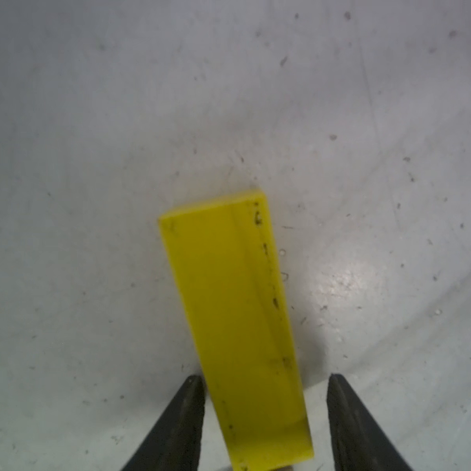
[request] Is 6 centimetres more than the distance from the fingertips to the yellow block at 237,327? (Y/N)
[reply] Y
